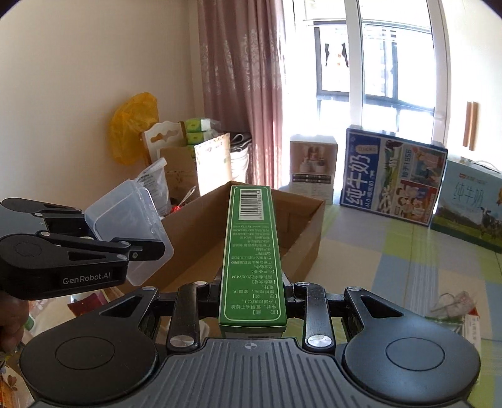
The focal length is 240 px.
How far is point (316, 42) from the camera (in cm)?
224.9
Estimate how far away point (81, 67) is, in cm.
98.0
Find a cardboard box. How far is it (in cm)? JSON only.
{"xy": [312, 155], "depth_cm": 58.9}
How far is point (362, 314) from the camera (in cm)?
6.7
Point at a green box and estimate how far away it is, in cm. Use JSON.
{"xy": [251, 302], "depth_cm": 9.2}
